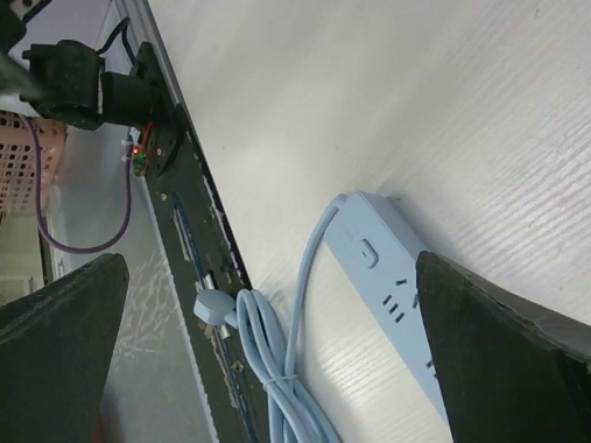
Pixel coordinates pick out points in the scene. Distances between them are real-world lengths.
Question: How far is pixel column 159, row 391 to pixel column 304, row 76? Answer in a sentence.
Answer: In the real scene, pixel column 159, row 391 and pixel column 304, row 76 are separated by 39.6 centimetres, point to point.

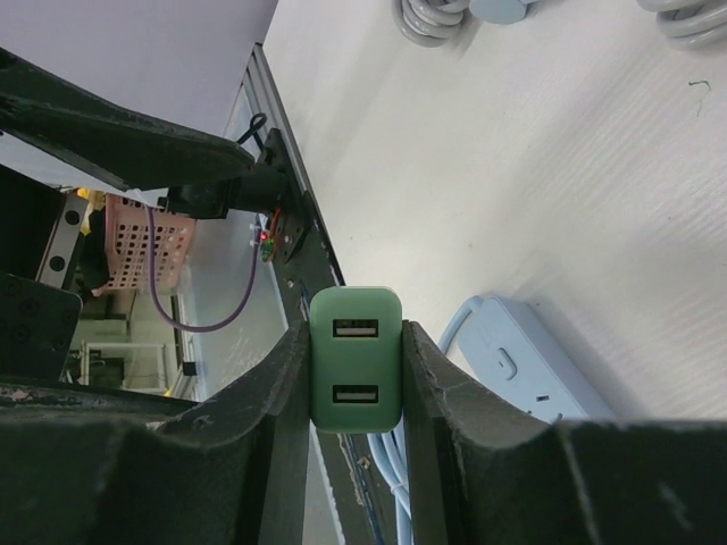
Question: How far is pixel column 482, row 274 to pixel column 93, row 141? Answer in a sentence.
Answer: In the real scene, pixel column 482, row 274 and pixel column 93, row 141 are separated by 24.6 centimetres, point to point.

